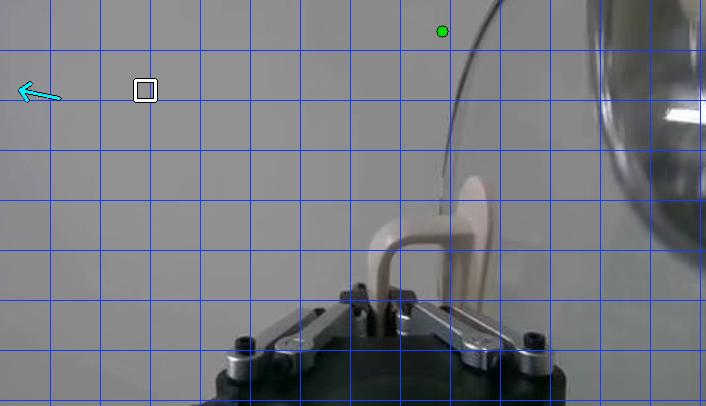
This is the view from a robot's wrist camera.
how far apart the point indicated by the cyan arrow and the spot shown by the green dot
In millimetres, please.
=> 623 mm.
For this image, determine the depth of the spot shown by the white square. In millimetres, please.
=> 606 mm.
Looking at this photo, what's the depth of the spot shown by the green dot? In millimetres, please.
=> 522 mm.
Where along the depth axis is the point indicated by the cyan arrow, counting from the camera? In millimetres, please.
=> 647 mm.
